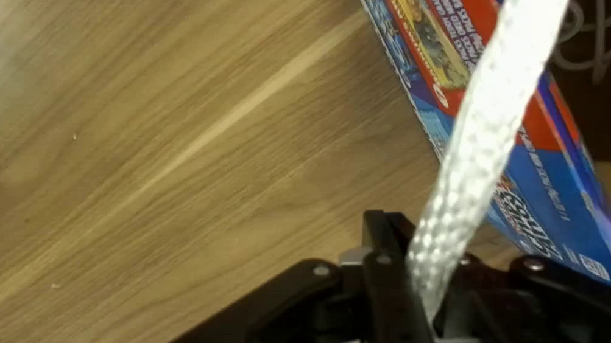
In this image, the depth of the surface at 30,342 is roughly 45 centimeters.
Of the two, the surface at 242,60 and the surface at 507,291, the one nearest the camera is the surface at 507,291.
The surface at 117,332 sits 45 centimeters from the camera.
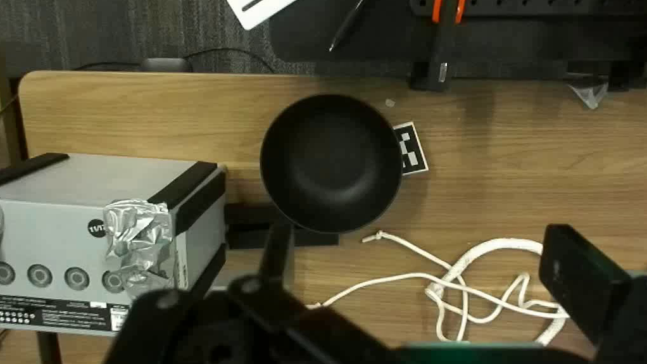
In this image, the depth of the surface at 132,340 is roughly 10 centimeters.
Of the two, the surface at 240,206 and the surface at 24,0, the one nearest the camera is the surface at 240,206.
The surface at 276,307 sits 11 centimeters from the camera.
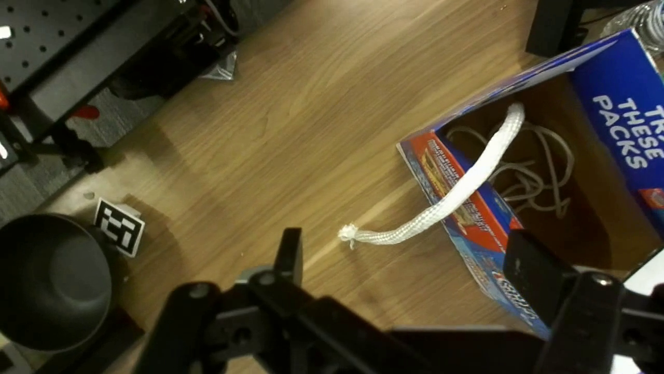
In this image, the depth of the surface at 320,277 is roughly 54 centimeters.
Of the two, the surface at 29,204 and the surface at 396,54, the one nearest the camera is the surface at 396,54.
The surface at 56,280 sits 52 centimeters from the camera.
